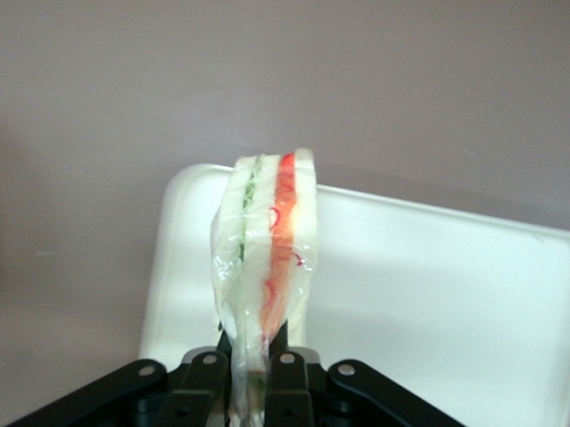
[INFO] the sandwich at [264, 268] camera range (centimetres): 15
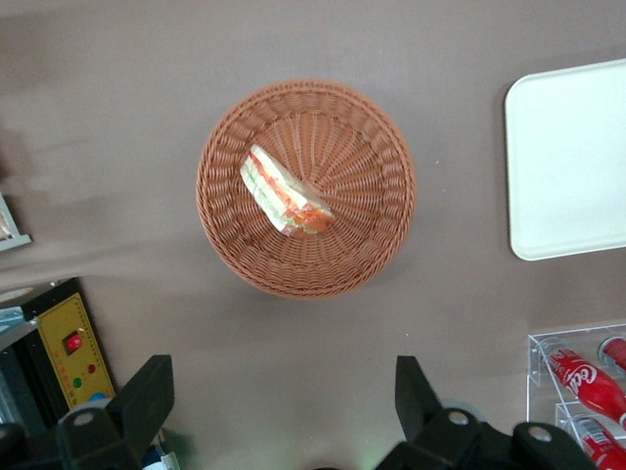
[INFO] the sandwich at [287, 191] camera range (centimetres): 45
